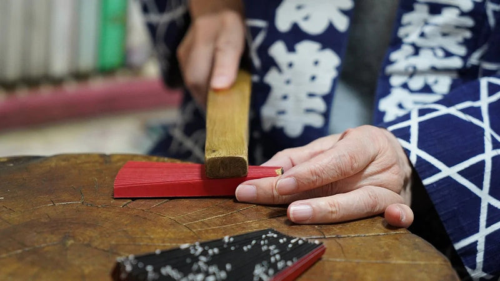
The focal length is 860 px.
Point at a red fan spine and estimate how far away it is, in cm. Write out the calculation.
Location: (179, 180)
Edges: (115, 181), (280, 173)
Size in the image = sqrt((280 - 115)^2 + (181 - 173)^2) = 165 px
Actual size ≈ 14.2 cm
Distance from the camera = focal length * actual size / size in the image = 860 * 14.2 / 165 = 74.0 cm
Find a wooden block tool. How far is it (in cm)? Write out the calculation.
Location: (227, 129)
Edges: (222, 177), (240, 70)
Size in the image = sqrt((240 - 222)^2 + (177 - 70)^2) = 109 px
Actual size ≈ 9.7 cm
Distance from the camera = focal length * actual size / size in the image = 860 * 9.7 / 109 = 76.5 cm
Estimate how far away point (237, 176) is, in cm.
73.4
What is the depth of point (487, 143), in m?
0.786
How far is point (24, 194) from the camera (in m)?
0.728
